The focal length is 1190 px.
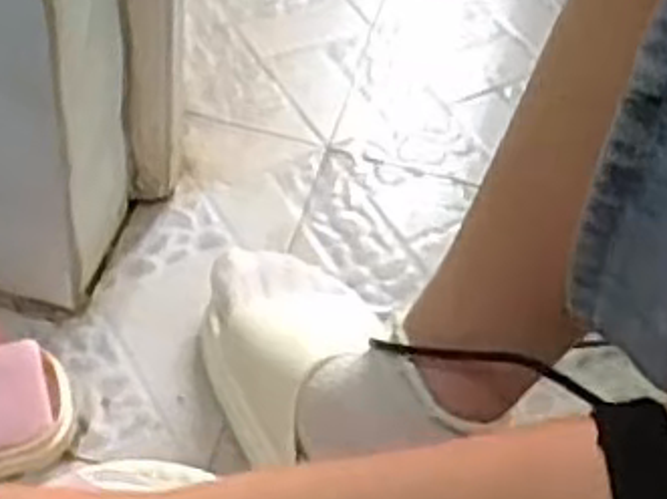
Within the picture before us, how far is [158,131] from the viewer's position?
817mm

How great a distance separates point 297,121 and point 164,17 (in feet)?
0.714

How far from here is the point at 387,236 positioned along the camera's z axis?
0.872 metres

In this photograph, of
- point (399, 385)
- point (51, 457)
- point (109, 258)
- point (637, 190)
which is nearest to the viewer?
point (637, 190)

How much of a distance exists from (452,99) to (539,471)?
26.18 inches

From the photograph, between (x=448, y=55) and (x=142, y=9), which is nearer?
(x=142, y=9)

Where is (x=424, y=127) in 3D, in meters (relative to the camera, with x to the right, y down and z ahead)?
(0.073, -0.099, 0.961)

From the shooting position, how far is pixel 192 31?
994 millimetres

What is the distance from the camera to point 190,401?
759 millimetres

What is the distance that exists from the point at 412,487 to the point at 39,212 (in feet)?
1.496

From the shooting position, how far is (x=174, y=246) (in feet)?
2.745

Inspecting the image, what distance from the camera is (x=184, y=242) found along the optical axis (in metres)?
0.841

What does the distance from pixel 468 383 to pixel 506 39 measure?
21.42 inches

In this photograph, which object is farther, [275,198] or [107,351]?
[275,198]

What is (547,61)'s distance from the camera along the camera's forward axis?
49.7cm

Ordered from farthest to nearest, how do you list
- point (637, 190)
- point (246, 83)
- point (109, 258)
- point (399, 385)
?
1. point (246, 83)
2. point (109, 258)
3. point (399, 385)
4. point (637, 190)

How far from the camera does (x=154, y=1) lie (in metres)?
0.728

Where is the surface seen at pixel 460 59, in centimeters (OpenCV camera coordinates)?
(11.0, -16.6, 103.5)

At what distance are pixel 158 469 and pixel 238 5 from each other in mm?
562

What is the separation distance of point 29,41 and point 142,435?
0.838 feet

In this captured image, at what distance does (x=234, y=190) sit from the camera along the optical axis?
88.5cm

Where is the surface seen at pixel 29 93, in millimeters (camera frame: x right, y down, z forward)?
(-172, -88, 665)
